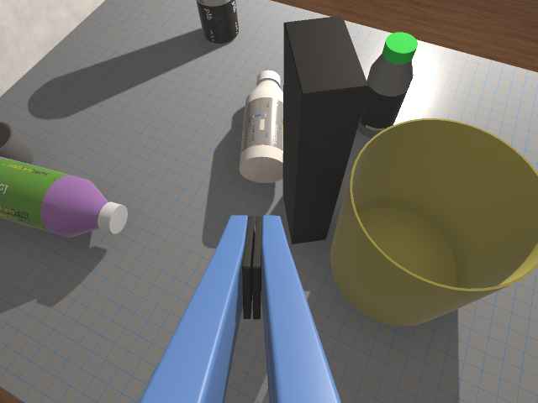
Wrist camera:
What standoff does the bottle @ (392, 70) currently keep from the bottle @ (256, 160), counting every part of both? 8 cm.
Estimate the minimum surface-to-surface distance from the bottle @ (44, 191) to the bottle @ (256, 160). 12 cm.
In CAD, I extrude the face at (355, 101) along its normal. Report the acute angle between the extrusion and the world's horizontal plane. 0 degrees.
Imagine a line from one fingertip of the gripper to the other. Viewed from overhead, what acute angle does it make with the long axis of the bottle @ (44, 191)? 16 degrees.
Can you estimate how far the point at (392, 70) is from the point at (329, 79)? 20 cm.
